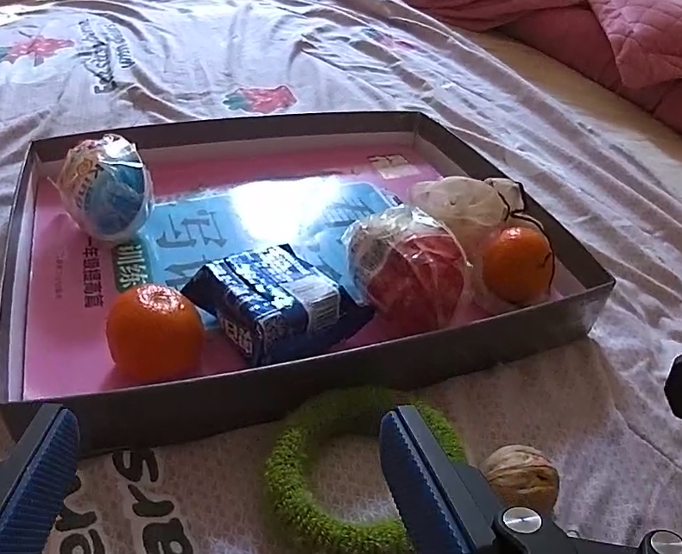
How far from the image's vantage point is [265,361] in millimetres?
208

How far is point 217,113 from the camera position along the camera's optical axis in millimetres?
435

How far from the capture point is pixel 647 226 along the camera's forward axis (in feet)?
1.318

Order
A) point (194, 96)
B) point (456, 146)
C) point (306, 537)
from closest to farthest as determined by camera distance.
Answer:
point (306, 537) → point (456, 146) → point (194, 96)

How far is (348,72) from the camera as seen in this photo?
0.551 metres

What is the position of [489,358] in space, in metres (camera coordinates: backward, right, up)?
(-0.248, 0.072, -0.038)

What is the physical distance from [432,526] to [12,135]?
0.406m

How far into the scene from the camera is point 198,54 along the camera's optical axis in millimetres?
532

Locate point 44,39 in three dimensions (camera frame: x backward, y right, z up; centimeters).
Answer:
(-52.2, -34.4, 29.2)

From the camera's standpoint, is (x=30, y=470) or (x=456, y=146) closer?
(x=30, y=470)

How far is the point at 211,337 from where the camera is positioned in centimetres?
23.5

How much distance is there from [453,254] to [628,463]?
0.133 meters

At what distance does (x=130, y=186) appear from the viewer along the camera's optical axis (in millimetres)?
254

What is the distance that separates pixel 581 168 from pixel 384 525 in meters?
0.408

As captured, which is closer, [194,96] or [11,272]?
[11,272]

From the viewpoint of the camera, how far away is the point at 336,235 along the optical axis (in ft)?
1.033

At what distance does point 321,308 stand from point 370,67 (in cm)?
43.3

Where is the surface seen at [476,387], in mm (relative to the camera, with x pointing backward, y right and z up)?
(-237, 63, -50)

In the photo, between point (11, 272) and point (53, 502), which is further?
point (11, 272)

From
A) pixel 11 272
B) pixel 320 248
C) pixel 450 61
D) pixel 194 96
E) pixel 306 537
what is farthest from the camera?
pixel 450 61

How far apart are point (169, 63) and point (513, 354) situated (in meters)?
0.443

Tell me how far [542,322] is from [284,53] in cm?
44.7

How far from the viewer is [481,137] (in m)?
0.463
